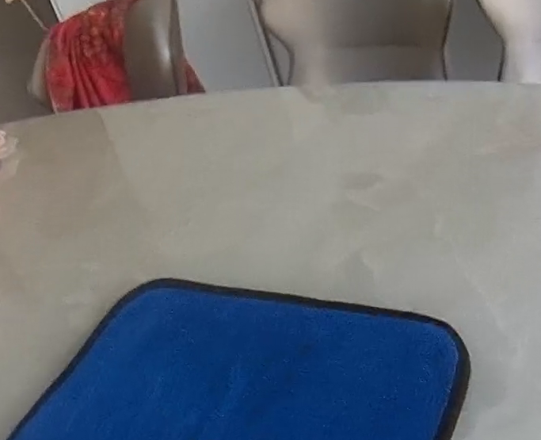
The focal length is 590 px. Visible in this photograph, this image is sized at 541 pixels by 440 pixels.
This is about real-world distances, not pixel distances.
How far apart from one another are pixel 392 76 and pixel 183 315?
964 mm

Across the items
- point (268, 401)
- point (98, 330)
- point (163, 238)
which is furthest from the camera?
point (163, 238)

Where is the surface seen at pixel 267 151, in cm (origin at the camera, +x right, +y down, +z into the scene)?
(-0.3, -7.7, 66.0)

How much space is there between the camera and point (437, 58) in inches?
45.90

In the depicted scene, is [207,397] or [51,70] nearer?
[207,397]

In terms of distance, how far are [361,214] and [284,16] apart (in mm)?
913

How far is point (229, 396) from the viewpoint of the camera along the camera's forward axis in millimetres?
359

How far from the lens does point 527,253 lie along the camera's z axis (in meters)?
0.408

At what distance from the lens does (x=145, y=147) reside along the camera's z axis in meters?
0.779

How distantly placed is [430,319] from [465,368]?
4.7 centimetres

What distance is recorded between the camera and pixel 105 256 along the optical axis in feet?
1.858

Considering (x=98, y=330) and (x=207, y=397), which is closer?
(x=207, y=397)

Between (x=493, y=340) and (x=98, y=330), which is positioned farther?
(x=98, y=330)

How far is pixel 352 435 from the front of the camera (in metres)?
0.310

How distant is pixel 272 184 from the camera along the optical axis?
59.2cm

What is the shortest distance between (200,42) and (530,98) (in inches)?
49.97

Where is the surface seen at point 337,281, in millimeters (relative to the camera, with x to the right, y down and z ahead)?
(50, 45, 439)

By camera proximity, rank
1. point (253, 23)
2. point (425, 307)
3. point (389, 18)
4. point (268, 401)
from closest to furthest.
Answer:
point (268, 401) < point (425, 307) < point (389, 18) < point (253, 23)

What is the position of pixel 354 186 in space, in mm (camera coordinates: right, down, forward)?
(78, -32, 549)

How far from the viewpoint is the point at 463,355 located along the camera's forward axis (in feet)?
1.117

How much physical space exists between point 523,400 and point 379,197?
0.826ft

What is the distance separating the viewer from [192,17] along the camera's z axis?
1681 millimetres

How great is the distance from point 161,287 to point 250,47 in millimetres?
1307
